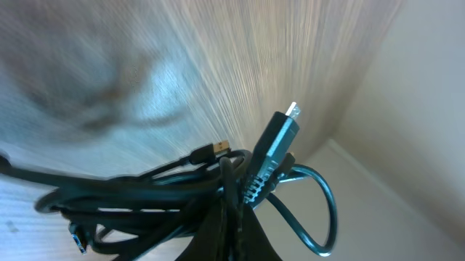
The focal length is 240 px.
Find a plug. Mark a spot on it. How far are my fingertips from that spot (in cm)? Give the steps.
Where the fingertips would meet: pixel (230, 214), depth: about 9.5 cm
Plug: pixel (273, 144), depth: about 9.6 cm
Forward = object depth - fingertip depth = 9.6 - 9.5 = 0.1 cm
Right of the fingertips: about 1.7 cm
Down from the fingertips: about -2.8 cm
Distance = sqrt(forward^2 + right^2 + down^2) = sqrt(0.1^2 + 1.7^2 + (-2.8)^2) = 3.3 cm
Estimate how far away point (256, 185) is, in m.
0.098
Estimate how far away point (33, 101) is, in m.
0.128
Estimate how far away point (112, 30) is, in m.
0.130
